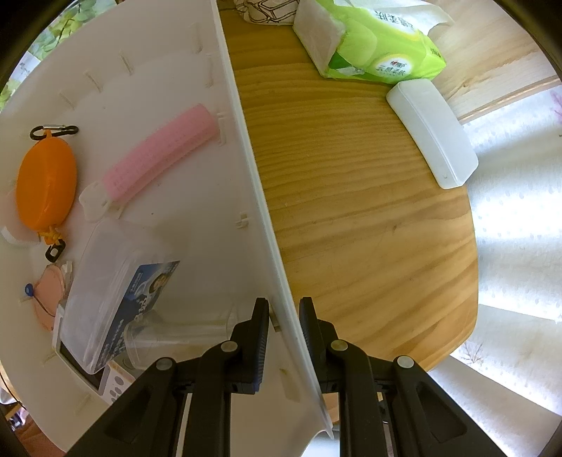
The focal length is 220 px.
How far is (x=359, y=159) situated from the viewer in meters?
0.188

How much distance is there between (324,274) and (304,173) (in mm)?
90

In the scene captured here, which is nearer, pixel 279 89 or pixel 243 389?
pixel 243 389

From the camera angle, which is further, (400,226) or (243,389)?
(400,226)

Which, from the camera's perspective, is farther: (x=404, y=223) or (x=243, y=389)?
(x=404, y=223)

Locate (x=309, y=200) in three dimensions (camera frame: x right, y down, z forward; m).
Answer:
(0.023, -0.041, 0.183)

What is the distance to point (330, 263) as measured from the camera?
0.607 ft

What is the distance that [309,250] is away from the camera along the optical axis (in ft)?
0.600

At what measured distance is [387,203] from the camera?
19.3 cm

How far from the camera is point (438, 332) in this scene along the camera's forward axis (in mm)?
212

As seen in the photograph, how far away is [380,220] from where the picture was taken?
19.2cm

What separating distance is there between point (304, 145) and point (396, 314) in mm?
193

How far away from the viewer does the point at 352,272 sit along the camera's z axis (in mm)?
188

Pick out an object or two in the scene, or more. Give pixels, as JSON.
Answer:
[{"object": "orange case", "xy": [46, 183]}, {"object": "green tissue pack", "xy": [372, 42]}, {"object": "clear box", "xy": [116, 291]}, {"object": "white bin", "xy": [239, 158]}, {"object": "pink bar", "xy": [162, 150]}]

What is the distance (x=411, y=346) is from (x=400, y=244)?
0.415ft

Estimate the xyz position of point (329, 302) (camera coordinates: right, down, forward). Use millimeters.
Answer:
(42, 49, 186)

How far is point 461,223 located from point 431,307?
12.0 centimetres

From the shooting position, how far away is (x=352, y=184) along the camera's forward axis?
0.187m
